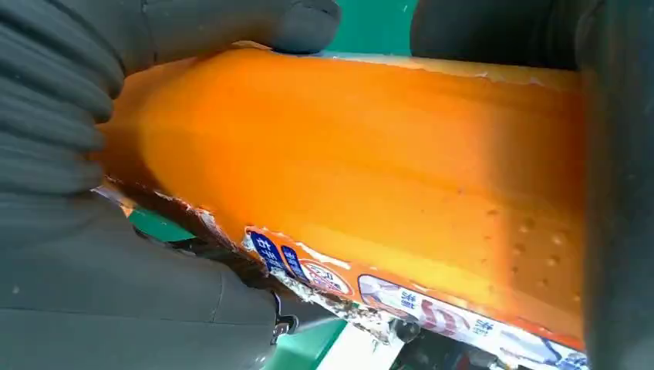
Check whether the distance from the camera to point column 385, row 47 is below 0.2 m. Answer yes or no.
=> no
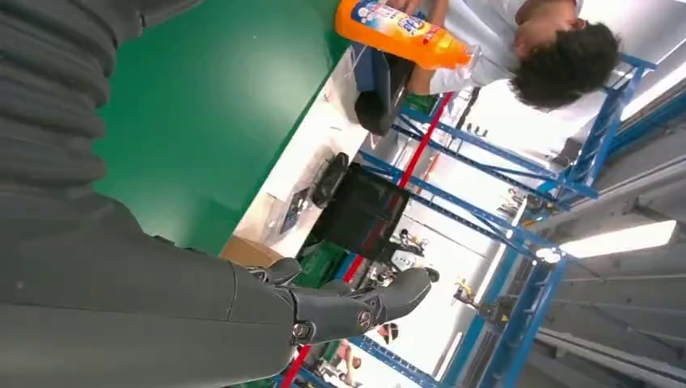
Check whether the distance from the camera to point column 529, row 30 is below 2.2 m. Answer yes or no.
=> yes
